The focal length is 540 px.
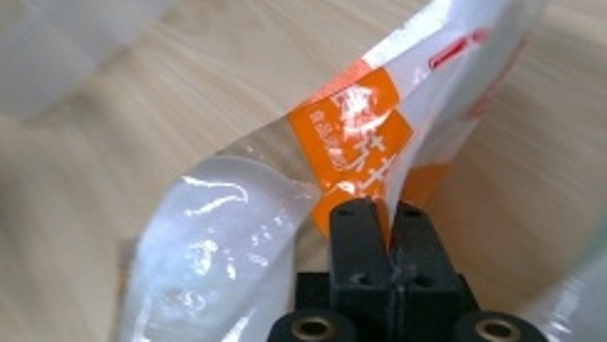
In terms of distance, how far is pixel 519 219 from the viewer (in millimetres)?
175

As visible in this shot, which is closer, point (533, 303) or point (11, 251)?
point (533, 303)

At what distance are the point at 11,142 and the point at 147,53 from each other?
3.79 inches

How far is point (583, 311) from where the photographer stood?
15.0 cm

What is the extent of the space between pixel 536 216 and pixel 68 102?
0.878 ft

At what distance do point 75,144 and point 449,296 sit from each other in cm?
26.7

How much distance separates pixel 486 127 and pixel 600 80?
43mm

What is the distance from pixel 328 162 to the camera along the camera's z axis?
15.8 centimetres

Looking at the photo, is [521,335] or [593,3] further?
[593,3]

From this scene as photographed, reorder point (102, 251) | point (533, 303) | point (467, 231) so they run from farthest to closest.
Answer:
point (102, 251) > point (467, 231) > point (533, 303)

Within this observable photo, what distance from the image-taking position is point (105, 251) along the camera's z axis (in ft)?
0.793

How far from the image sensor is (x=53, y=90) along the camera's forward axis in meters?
0.315

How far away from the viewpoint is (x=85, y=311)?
0.742ft

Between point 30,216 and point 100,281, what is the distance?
0.071 m

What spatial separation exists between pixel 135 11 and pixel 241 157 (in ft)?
0.602

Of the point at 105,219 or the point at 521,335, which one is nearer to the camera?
the point at 521,335

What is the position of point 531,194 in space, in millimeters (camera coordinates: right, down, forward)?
(77, 8, 178)

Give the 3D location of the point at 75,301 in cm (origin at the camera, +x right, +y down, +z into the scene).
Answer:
(-9.8, 5.6, 23.1)

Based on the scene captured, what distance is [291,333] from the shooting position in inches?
2.73

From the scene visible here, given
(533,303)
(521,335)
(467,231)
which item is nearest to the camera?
(521,335)

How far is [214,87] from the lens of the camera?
27.8 cm

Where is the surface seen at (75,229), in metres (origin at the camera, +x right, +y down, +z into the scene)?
(-0.108, 0.028, 0.258)

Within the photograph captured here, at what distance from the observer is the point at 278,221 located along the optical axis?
0.161 metres
